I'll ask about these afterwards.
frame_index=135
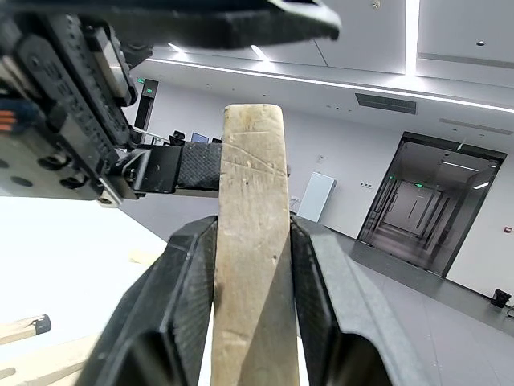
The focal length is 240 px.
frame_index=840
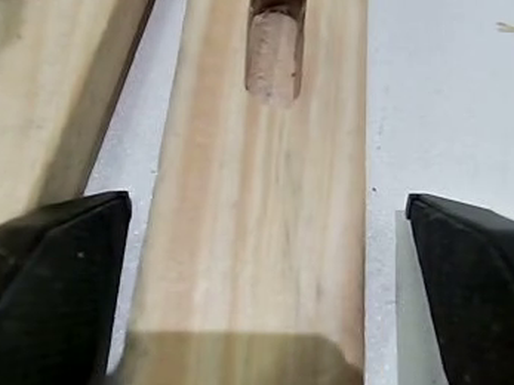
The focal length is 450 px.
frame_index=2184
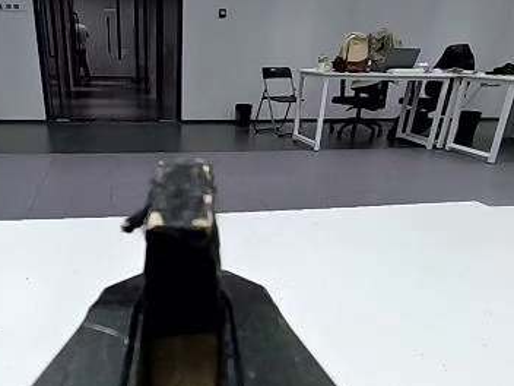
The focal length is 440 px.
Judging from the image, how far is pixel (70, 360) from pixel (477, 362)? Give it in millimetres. Close to 287mm.
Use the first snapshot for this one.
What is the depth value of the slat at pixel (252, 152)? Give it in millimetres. The slat at pixel (252, 152) sits about 106mm away.
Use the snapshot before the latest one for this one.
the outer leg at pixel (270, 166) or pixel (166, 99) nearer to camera The outer leg at pixel (270, 166) is the nearer one.
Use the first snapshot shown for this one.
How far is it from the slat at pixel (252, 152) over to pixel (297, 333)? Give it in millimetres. About 73mm.
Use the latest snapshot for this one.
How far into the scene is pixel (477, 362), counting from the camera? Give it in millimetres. About 284mm.
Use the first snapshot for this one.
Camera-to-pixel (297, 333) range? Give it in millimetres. The camera is 87mm from pixel (297, 333).
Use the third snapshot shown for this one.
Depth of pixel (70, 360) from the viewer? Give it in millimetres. That's 59mm.
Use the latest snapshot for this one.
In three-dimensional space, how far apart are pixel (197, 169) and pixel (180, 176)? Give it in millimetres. Around 4mm, point to point.
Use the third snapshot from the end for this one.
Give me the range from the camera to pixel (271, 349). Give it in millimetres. The depth is 81mm.
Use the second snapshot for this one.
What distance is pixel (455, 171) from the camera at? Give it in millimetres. 104mm from the camera.
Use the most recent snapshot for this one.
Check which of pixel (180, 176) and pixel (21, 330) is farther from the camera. Looks like pixel (21, 330).
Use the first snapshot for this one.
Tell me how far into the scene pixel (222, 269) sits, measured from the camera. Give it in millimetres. Looks like 88mm.
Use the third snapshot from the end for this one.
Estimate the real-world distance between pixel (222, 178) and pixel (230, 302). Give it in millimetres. Best guess: 49mm.
